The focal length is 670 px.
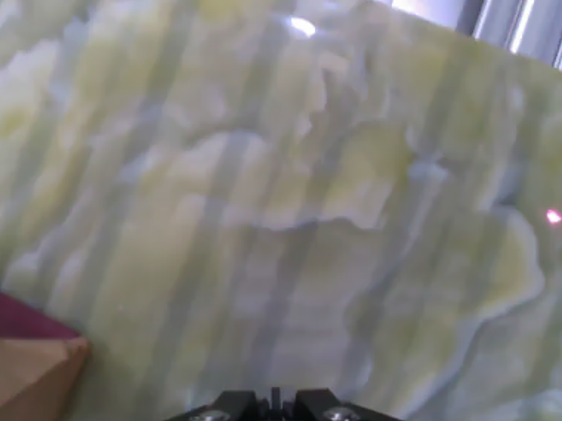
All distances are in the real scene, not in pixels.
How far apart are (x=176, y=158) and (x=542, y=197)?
0.162 meters

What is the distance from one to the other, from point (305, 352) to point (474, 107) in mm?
131

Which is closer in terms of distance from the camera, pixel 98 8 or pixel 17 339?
pixel 17 339

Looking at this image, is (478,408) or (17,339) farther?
(478,408)

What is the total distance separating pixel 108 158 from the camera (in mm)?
290

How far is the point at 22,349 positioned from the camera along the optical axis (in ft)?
0.810

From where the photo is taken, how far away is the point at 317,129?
29.3 centimetres

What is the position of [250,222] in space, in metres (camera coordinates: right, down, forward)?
(-0.013, 0.005, 0.291)

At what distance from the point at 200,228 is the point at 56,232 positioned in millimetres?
61

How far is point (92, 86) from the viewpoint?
0.291 meters

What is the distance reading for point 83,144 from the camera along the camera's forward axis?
290mm

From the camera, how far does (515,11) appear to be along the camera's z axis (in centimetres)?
29.8

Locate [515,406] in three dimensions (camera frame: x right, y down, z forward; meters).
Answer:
(0.103, 0.086, 0.292)

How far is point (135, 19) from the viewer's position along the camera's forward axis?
0.292 metres

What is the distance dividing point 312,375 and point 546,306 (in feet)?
0.352

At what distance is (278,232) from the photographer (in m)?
0.291

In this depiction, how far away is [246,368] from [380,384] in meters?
0.059

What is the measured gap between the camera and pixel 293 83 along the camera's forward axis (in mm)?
293

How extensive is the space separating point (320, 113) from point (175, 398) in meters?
0.139

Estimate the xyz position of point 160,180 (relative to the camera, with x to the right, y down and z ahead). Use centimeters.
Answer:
(-5.2, -1.3, 29.1)
